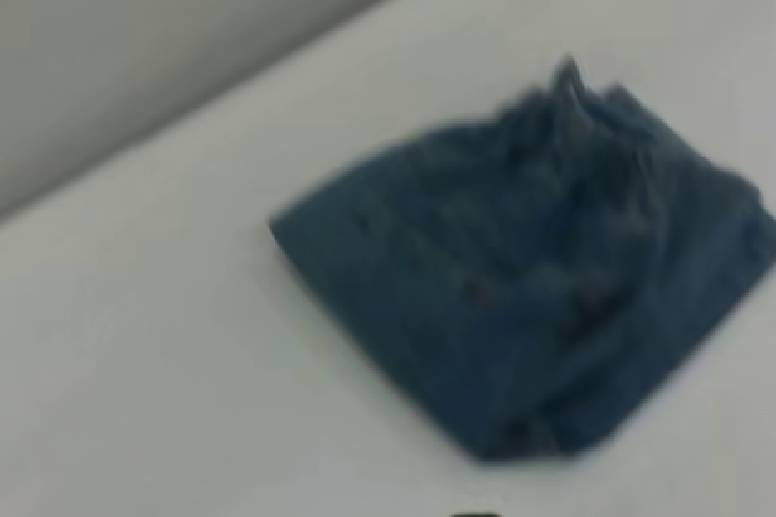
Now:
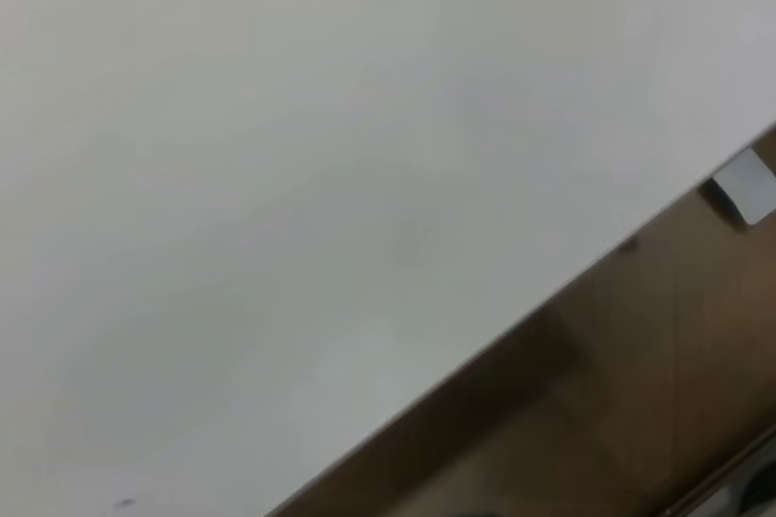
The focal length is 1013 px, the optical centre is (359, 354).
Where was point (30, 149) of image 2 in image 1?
out of view
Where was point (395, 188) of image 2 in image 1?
out of view
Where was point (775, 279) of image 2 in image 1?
out of view
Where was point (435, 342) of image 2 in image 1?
out of view
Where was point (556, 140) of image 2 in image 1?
out of view
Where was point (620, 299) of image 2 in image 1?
out of view
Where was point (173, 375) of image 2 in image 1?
out of view
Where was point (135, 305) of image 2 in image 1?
out of view
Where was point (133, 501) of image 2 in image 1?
out of view
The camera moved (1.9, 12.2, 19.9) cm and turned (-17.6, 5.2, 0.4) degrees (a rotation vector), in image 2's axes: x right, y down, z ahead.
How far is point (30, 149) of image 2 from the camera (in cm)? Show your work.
Same point in image 1: out of view, so can't triangulate
Depth by eye ≈ 37.1 cm
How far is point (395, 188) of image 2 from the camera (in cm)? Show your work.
Same point in image 1: out of view, so can't triangulate
Depth by eye ≈ 37.2 cm
